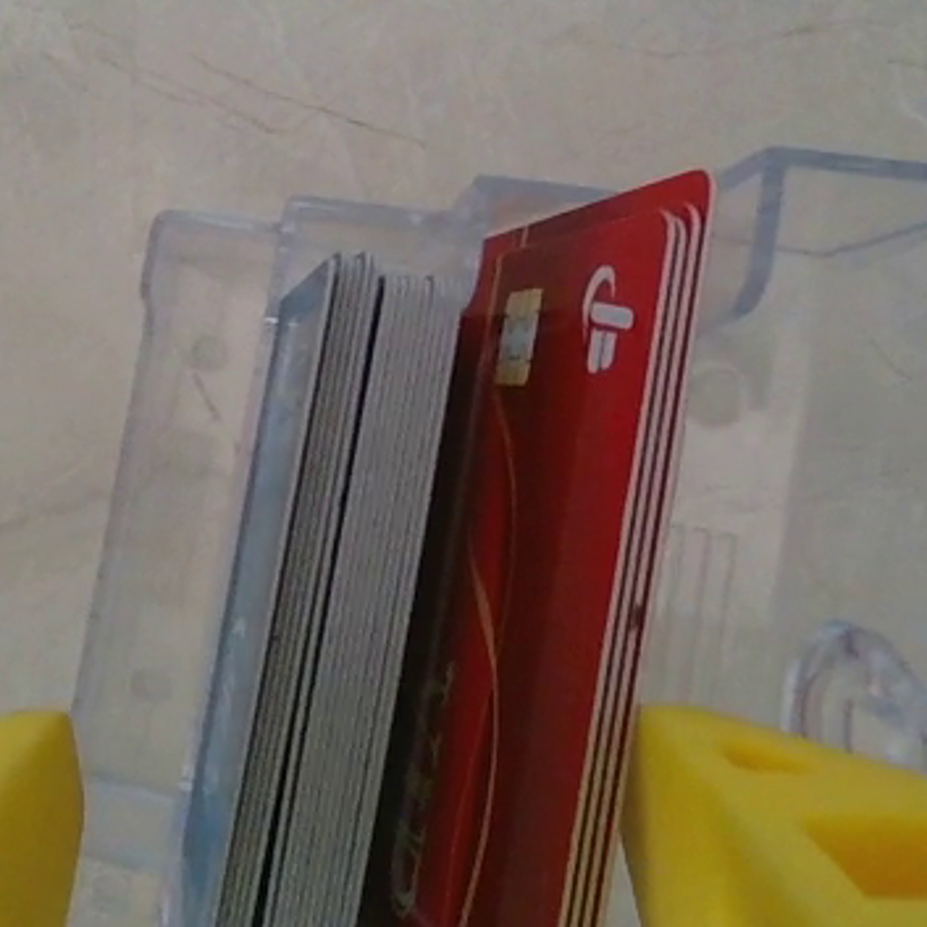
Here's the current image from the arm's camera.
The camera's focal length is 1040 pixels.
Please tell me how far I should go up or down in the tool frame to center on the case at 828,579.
0.038 meters down
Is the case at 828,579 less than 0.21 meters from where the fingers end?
yes
